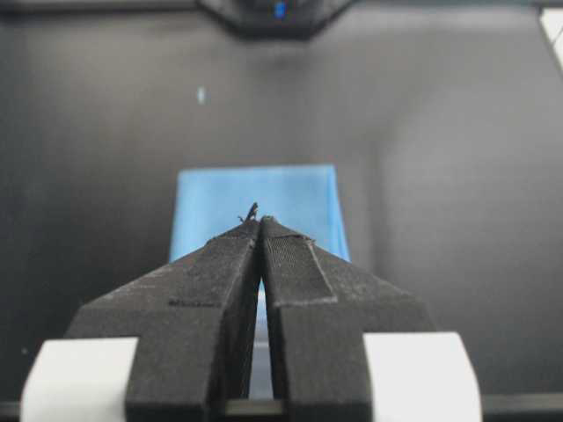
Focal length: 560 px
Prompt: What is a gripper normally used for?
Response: Grasping and holding objects

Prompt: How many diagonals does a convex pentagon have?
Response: A convex pentagon has five diagonals.

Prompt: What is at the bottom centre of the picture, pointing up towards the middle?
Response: Dark gripper fingers

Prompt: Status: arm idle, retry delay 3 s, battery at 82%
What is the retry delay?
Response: 3 s

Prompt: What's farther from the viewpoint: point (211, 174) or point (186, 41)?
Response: Point (186, 41).

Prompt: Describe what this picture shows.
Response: A dark gripper with white parts on both sides reaches over a dark surface where a light blue, flat rectangular item lies.

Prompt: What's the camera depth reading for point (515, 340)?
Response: 17.9 in.

